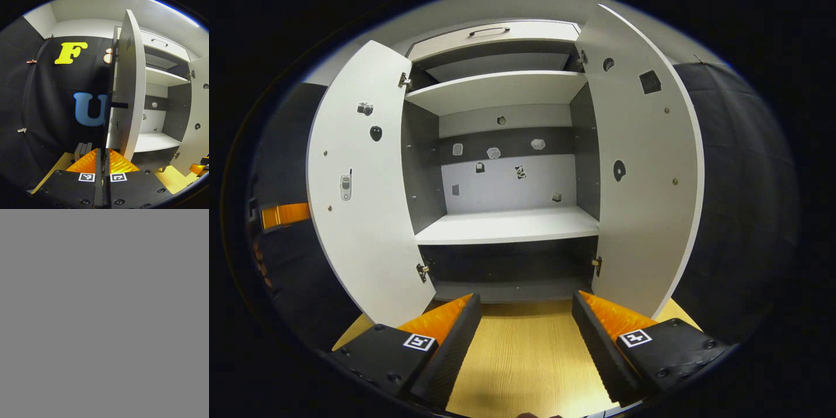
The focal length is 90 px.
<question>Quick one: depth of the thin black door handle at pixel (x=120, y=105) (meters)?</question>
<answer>0.131 m</answer>
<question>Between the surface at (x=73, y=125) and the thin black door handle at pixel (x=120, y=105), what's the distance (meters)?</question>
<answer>0.406 m</answer>
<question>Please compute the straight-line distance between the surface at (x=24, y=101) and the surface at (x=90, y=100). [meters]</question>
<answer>0.444 m</answer>
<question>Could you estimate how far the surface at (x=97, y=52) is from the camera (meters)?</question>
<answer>0.455 m</answer>
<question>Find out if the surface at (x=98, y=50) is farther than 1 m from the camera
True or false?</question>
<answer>False</answer>
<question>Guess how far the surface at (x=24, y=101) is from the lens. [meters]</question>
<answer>0.433 m</answer>
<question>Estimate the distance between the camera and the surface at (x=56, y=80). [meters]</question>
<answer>0.442 m</answer>
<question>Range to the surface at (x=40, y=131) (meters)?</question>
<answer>0.461 m</answer>
